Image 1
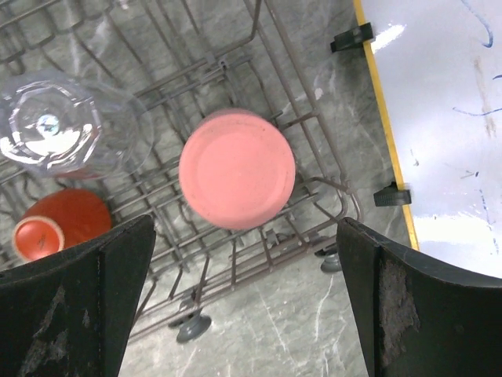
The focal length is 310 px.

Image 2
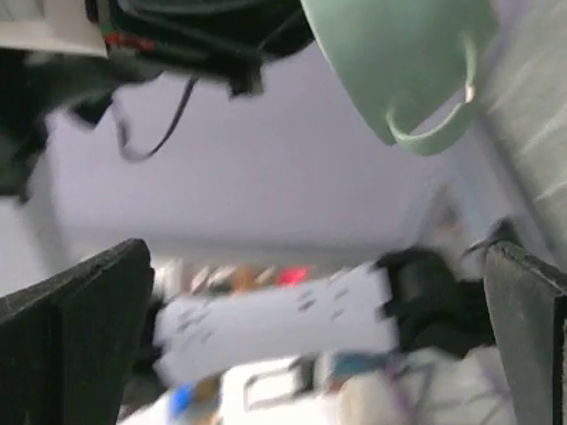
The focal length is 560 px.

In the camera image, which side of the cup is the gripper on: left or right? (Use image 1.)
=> right
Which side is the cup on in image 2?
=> right
